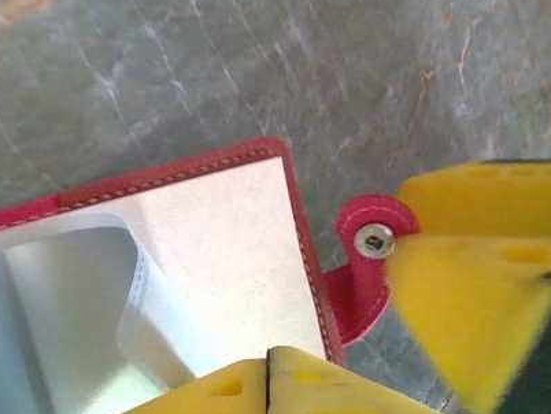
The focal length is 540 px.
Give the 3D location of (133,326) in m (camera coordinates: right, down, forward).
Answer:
(-0.030, 0.025, 0.116)

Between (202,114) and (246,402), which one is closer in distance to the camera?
(246,402)

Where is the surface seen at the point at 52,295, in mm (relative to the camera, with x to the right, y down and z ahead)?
(-46, 18, 111)

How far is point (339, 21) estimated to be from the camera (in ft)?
0.67

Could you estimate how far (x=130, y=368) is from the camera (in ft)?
0.39

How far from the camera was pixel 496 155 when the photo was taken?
0.32 meters

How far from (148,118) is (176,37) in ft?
0.08

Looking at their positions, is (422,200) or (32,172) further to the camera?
(422,200)

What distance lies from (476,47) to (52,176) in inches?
10.52

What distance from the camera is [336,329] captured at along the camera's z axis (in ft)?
0.47

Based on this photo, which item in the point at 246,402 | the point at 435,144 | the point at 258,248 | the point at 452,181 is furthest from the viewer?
the point at 435,144

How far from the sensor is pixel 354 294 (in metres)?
0.14

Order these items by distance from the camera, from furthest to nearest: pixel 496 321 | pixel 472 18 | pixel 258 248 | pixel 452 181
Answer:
pixel 472 18, pixel 452 181, pixel 258 248, pixel 496 321

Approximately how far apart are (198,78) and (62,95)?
41 mm

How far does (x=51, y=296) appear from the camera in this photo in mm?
111

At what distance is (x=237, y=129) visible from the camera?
15.9 centimetres

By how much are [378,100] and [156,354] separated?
0.14 m

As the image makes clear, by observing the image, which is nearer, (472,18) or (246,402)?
(246,402)

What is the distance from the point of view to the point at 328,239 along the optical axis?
7.39 inches

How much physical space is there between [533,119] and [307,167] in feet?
0.86

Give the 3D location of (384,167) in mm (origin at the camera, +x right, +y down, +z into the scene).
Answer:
(44, -16, 220)

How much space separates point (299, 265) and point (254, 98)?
5.8 centimetres

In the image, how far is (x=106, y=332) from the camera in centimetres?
11.7
